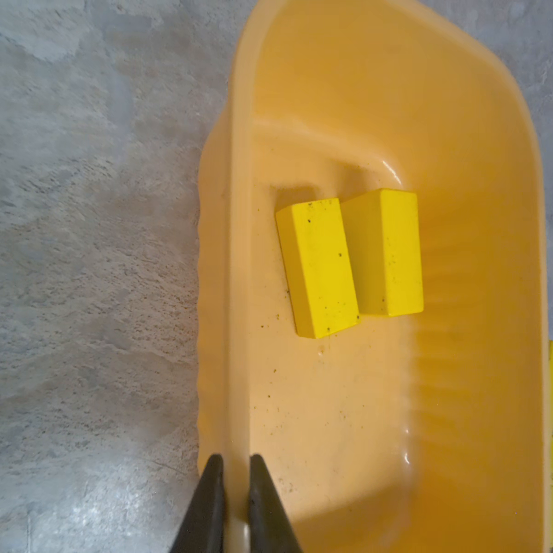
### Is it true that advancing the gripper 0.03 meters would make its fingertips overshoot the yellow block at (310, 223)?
no

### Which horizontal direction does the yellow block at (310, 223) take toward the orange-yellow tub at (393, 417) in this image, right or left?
right

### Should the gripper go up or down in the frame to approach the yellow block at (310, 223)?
up

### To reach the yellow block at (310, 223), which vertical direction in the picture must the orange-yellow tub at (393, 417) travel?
up

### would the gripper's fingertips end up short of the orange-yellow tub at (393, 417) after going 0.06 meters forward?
yes

